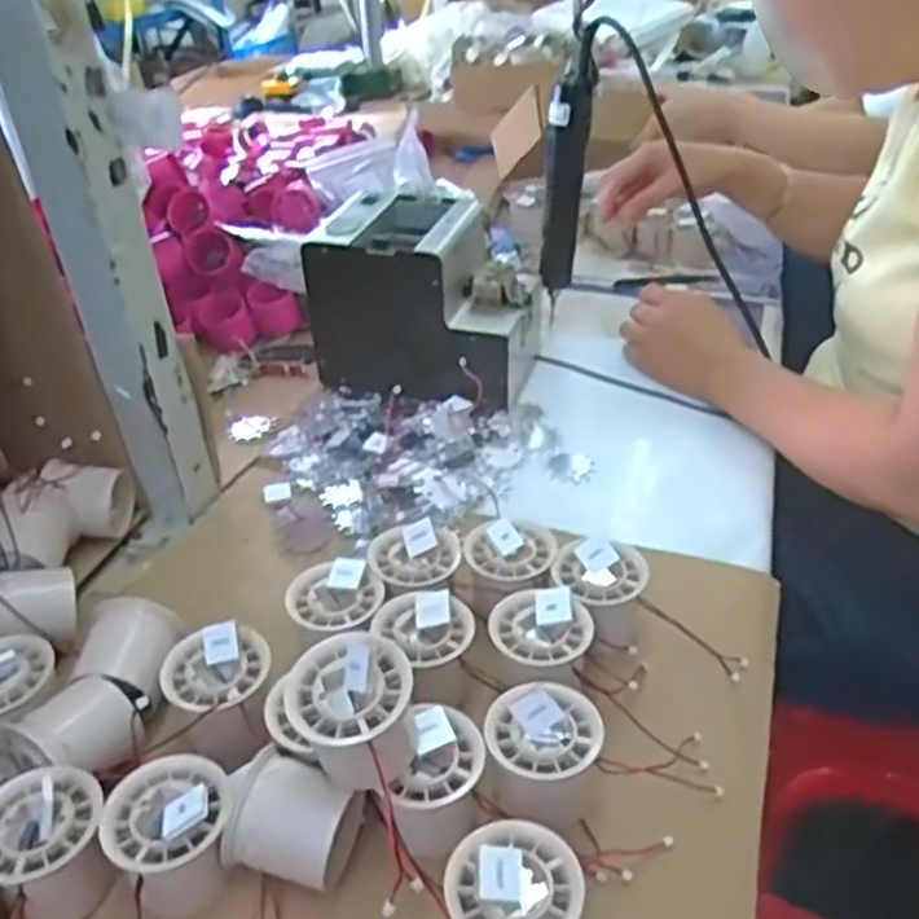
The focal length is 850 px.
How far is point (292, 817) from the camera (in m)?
0.381
